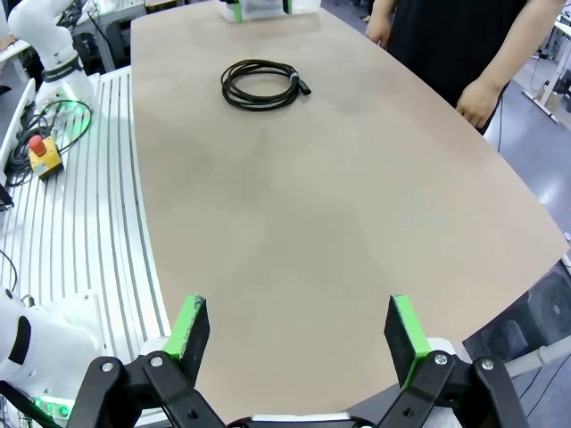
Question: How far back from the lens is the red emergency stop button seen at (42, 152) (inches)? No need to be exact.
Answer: around 24 inches

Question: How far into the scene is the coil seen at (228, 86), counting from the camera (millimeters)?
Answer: around 557 millimeters

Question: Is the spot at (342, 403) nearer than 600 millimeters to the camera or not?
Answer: yes

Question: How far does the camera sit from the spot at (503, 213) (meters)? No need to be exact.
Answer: around 0.42 meters

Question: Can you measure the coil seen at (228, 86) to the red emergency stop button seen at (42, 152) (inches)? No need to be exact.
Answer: around 19 inches

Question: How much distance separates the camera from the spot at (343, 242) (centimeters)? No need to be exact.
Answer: around 39 centimeters

